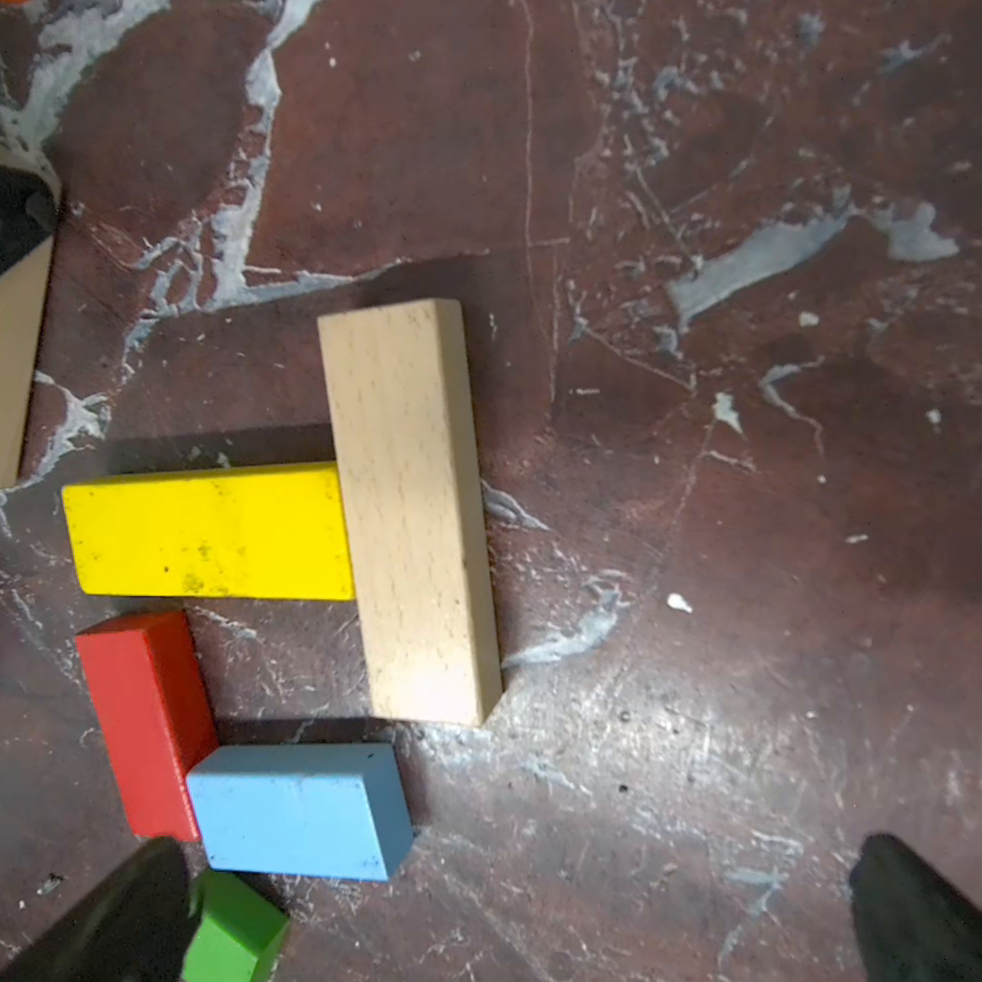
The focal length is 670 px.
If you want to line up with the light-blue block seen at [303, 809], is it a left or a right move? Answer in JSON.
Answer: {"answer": "left"}
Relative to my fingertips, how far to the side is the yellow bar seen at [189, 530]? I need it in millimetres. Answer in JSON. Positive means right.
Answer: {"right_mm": -86}
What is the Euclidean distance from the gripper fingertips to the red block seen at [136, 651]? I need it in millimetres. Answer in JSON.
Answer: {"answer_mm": 142}
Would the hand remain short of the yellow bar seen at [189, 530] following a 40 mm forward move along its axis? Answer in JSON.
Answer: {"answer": true}
